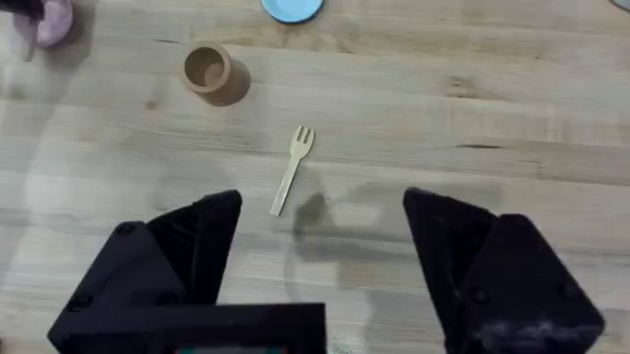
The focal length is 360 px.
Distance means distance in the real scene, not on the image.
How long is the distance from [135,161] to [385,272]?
13.06 inches

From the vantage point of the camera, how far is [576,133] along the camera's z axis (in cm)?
42.5

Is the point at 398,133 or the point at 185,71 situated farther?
the point at 398,133

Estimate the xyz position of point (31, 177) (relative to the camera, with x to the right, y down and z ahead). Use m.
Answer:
(-0.358, 0.008, 0.447)

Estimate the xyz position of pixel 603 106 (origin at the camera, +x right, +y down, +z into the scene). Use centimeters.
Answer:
(33.7, -7.7, 42.6)

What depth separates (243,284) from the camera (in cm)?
42.6

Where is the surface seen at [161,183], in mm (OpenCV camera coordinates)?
(-193, 15, 440)

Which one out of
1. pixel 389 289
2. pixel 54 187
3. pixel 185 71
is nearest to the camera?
pixel 185 71

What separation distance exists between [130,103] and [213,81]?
0.113m

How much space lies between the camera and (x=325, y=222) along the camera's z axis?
428mm

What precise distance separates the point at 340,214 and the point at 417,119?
148mm

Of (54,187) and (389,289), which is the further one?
(54,187)

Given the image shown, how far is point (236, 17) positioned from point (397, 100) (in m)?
0.227

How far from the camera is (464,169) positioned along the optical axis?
426 mm

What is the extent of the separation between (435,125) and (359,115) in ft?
0.300

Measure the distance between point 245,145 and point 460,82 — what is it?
27.1cm

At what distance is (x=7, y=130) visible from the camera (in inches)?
17.85

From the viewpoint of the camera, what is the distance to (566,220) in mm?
416

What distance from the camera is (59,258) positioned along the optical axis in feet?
1.436

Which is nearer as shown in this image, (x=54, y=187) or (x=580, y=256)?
(x=580, y=256)

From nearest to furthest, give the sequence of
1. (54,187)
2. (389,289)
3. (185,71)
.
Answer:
(185,71) < (389,289) < (54,187)

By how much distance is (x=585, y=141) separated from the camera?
423 millimetres

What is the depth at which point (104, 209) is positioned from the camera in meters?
0.440
